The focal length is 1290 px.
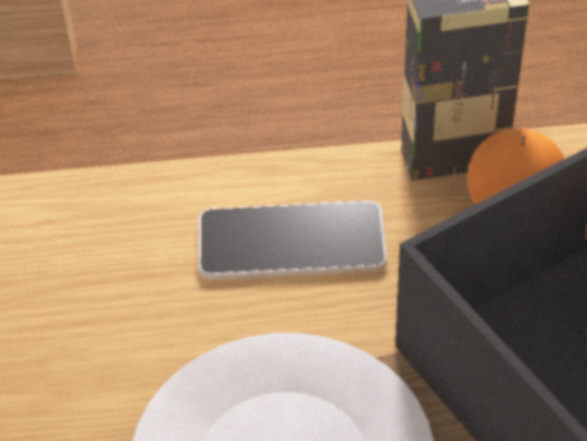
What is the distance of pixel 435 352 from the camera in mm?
924

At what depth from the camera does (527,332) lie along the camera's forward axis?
3.239 feet

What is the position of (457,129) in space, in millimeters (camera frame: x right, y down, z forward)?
(136, -75, 1067)

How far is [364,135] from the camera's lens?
7.347 feet

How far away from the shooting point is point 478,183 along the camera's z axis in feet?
3.381

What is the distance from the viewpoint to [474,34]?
99.3 centimetres

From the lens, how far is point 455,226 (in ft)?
2.986

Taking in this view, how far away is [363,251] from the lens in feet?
3.417

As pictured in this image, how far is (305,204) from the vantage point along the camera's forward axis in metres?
1.078

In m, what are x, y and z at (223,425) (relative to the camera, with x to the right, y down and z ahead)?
(-0.051, 0.149, 0.938)

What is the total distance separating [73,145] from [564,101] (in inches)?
34.07

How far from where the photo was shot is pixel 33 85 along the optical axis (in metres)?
2.350

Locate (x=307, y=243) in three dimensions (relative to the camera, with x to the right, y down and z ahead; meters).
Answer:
(0.011, 0.019, 1.049)
